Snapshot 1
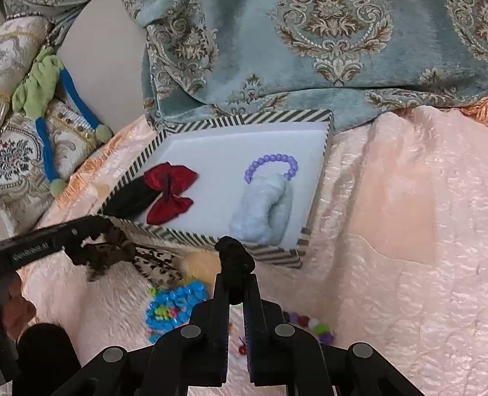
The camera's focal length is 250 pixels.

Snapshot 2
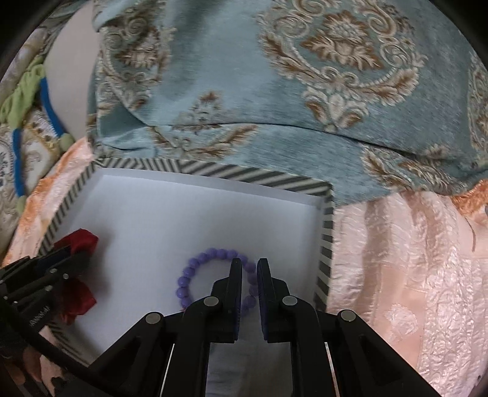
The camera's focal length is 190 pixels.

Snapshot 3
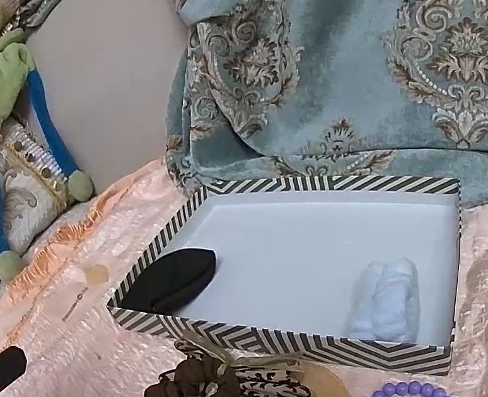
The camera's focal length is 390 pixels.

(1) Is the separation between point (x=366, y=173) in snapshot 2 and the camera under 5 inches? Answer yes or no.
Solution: No
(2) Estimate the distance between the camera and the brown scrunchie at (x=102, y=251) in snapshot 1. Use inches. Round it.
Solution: 9 inches
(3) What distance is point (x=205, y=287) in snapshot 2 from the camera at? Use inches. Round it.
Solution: 6 inches
